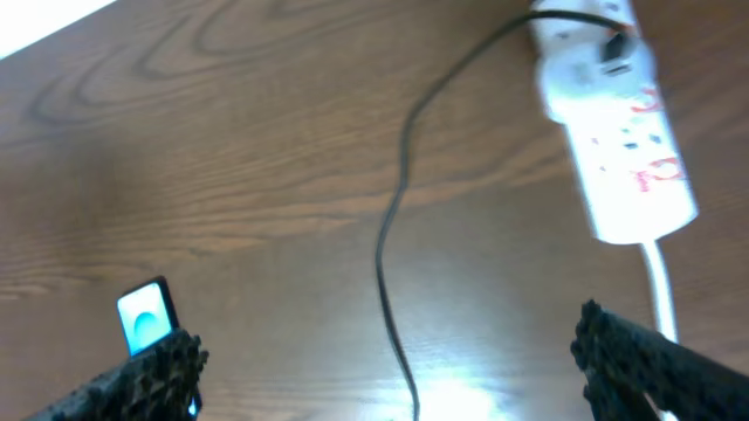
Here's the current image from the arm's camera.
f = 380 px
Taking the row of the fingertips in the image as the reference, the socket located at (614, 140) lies above it.
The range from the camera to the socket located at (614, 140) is 0.29 m.
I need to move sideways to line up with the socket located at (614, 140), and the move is 0.18 m to the right.
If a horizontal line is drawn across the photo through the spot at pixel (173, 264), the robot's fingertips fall below it.
